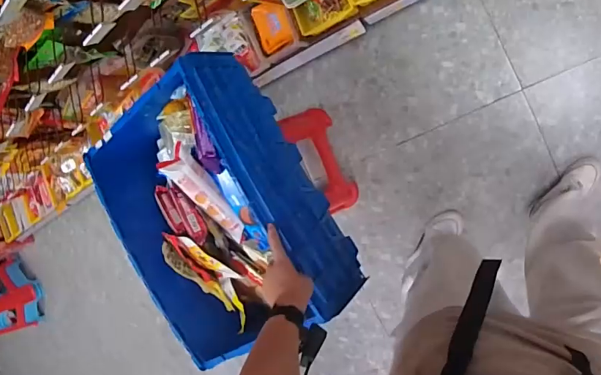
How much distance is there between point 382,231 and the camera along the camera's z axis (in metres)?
1.603

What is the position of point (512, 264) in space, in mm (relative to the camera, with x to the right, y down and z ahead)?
(707, 284, 1413)

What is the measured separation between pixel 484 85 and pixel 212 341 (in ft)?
3.623

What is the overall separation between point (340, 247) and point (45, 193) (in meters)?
1.891

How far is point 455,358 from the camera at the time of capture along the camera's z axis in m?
0.480

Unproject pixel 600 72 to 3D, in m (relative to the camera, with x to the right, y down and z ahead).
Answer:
(0.920, -0.346, 1.144)

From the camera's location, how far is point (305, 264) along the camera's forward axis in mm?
889

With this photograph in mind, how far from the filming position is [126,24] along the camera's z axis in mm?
1295

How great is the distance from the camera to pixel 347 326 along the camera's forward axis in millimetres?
1776

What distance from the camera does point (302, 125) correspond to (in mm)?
1589

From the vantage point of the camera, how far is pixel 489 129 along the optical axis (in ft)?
4.415

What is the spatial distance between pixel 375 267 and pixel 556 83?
945 millimetres

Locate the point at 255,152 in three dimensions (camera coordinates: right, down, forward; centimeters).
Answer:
(-9.1, -6.8, 91.6)

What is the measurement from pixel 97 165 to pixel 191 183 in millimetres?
344

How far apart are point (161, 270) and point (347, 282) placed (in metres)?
0.441

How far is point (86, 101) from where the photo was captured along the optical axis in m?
1.511

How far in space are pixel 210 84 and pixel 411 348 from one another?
63.0cm

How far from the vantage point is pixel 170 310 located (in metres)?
1.054
